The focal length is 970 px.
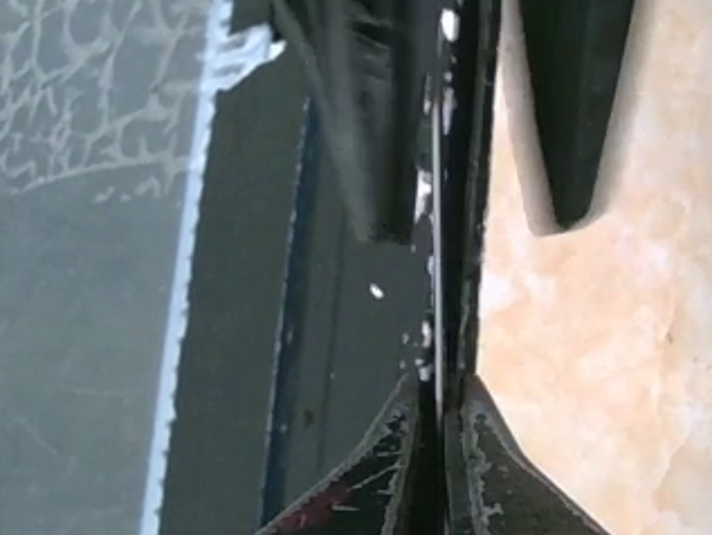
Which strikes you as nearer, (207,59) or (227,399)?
(227,399)

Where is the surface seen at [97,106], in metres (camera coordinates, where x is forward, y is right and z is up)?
(0.455, -0.115, 0.073)

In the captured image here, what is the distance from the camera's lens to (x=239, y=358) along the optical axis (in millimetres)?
362

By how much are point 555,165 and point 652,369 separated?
155 millimetres

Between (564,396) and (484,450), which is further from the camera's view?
(564,396)

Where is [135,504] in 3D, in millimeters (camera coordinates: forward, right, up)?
(383, -83, -90)

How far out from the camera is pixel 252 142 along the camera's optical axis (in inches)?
14.97

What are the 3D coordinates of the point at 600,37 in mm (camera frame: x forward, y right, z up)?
(110, 29, 27)

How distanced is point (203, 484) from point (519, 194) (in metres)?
0.158

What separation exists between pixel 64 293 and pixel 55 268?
15 millimetres

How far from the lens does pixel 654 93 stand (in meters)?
0.277

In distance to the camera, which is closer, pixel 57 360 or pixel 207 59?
pixel 207 59

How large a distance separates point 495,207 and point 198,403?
5.46 inches

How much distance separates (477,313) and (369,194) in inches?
7.51

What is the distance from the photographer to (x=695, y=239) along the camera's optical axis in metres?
0.260

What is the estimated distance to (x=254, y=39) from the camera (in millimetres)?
391

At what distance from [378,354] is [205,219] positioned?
0.103 metres

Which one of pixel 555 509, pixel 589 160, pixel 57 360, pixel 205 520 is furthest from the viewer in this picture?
pixel 57 360

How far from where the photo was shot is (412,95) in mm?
111

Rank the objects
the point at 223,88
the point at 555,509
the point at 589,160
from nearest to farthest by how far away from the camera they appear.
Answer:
the point at 555,509 → the point at 589,160 → the point at 223,88

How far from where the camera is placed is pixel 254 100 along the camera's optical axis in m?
0.384

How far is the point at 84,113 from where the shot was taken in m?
0.461

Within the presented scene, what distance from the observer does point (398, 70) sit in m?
0.109
